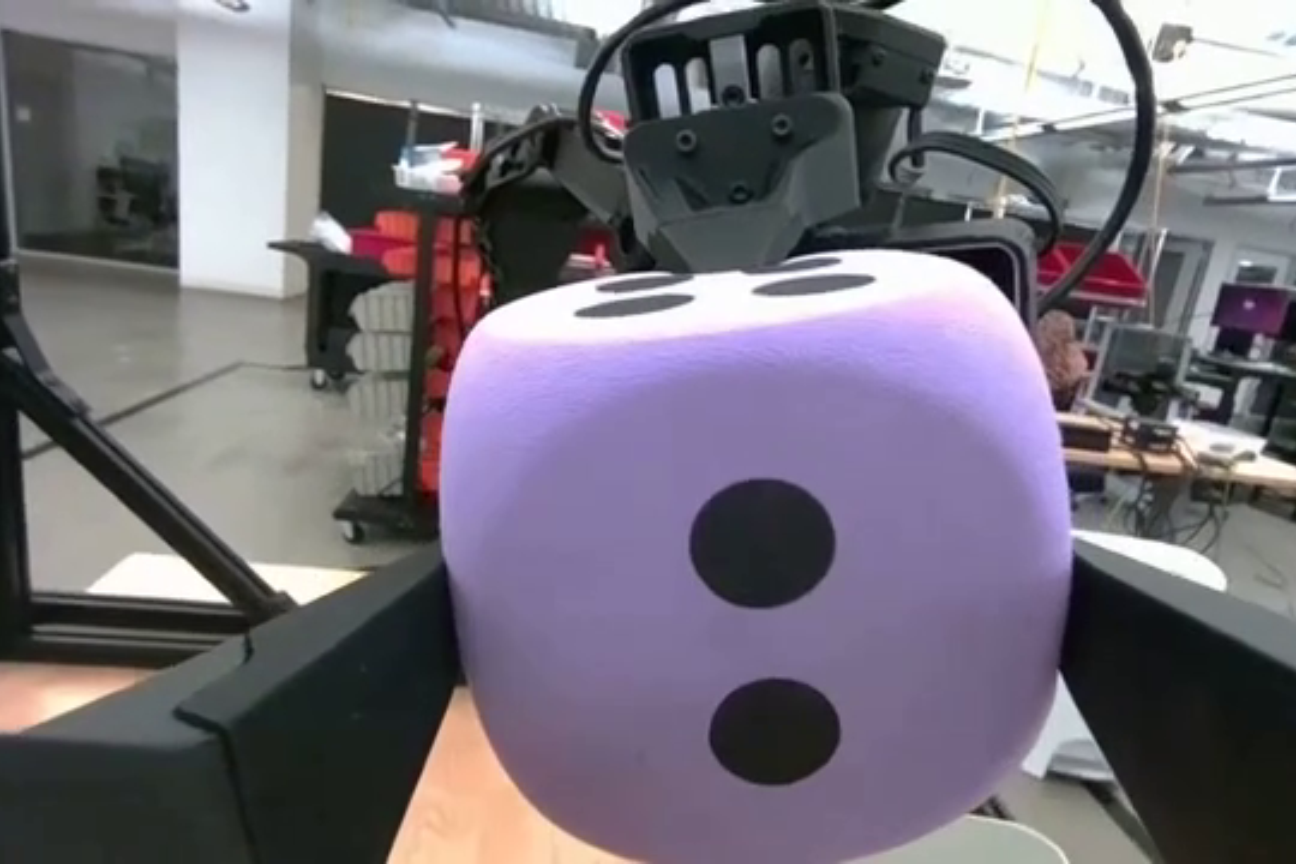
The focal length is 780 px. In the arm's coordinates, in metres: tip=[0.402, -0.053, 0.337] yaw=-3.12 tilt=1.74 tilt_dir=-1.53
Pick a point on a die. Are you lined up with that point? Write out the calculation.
Die: pixel (754, 493)
Where the gripper would land if it went straight down: (750, 569)
Offset right in the image ≈ -0.004 m
Offset up in the image ≈ -0.020 m (measured parallel to the ground, though from here the point appears above the landing spot)
Image right, in the arm's axes = (cos(yaw), sin(yaw)) = (cos(-3.12), sin(-3.12)) = (-1.000, -0.022)
Image up, in the arm's axes = (-sin(yaw), cos(yaw)) = (0.022, -1.000)
Move = offset right × image right + offset up × image up = -0.004 × (-1.000, -0.022) + (-0.020) × (0.022, -1.000) = (0.004, 0.020) m
New position = tip + move = (0.402, -0.053) + (0.004, 0.020) = (0.406, -0.033) m
Length of the move = √(0.004² + 0.020²) = 0.02040 m
Lined up (within 0.02 m)? 0.02040 ≥ 0.02, so no
